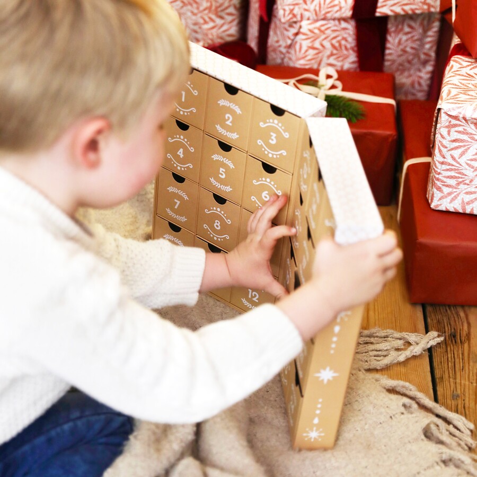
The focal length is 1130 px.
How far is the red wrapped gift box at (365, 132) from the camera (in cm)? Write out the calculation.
Edge pixels: (262, 65), (388, 205)
Physical size ≈ 27.6 cm
Size in pixels = √((388 - 262)² + (205 - 65)²) = 188 px
Distance = focal length × physical size / size in pixels = 1130 × 27.6 / 188 = 165.9 cm
